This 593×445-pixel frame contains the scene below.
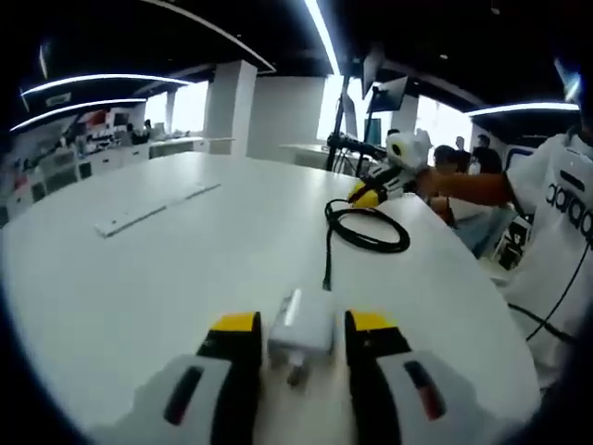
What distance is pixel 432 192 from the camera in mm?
324

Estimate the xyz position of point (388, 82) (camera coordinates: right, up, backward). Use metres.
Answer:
(0.800, 1.247, -1.301)

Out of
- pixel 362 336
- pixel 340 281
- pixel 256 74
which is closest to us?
pixel 362 336

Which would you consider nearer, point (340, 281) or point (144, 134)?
point (340, 281)

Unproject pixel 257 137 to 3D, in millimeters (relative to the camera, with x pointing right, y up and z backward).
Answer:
(-1150, 2240, -4824)

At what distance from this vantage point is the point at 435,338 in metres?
0.12

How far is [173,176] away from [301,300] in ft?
1.76

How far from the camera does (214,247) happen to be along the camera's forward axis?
211 millimetres

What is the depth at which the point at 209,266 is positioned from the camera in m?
0.18

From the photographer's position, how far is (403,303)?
0.16 metres

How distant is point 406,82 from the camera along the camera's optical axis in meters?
1.10

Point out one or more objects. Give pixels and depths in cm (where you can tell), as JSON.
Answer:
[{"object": "charger adapter", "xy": [300, 326], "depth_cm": 8.7}, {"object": "white T-shirt", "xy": [564, 199]}]

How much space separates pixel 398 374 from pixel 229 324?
81 millimetres

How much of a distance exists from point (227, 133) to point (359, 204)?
427.6cm

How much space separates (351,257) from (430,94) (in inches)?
206.42

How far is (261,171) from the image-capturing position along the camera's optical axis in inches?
24.58

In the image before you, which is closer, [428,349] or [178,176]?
[428,349]

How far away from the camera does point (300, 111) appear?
4.34m
